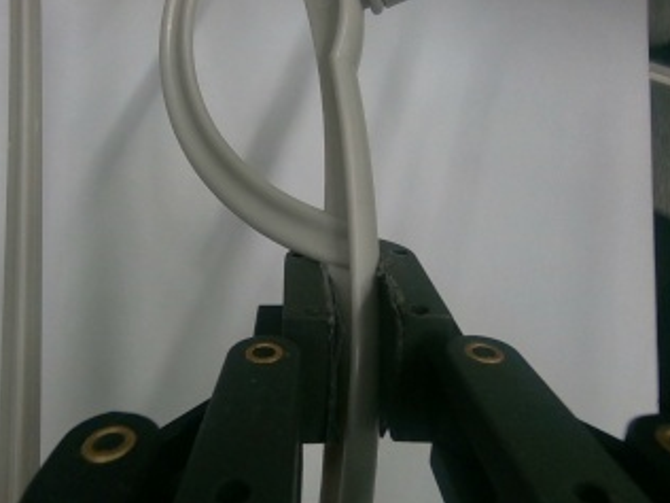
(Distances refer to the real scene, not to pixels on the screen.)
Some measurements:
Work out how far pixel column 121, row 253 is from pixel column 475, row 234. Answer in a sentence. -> The segment joining pixel column 121, row 253 and pixel column 475, row 234 has a length of 13.4 cm.
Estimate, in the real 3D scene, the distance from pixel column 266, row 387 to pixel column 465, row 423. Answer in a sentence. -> The distance separating pixel column 266, row 387 and pixel column 465, row 423 is roughly 2.7 cm.
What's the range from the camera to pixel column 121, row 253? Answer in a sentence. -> The camera depth at pixel column 121, row 253 is 15.7 cm.
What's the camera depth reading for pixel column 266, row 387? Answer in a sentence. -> Pixel column 266, row 387 sits 6.4 cm from the camera.
